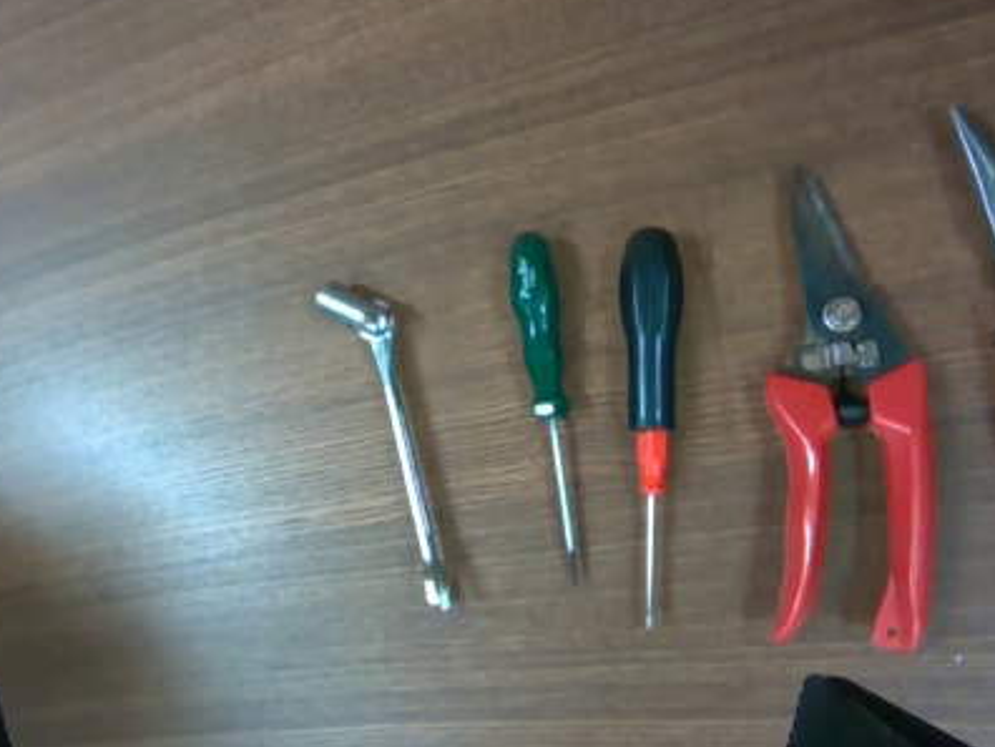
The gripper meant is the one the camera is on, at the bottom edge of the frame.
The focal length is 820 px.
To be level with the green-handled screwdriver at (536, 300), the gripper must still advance 23 cm.
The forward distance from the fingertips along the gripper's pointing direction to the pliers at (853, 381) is 19 cm.
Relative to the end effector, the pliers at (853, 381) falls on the right.
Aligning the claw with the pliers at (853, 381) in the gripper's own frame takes 16 cm right and 4 cm down.
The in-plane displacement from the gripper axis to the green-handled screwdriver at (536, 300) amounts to 5 cm right and 2 cm down.
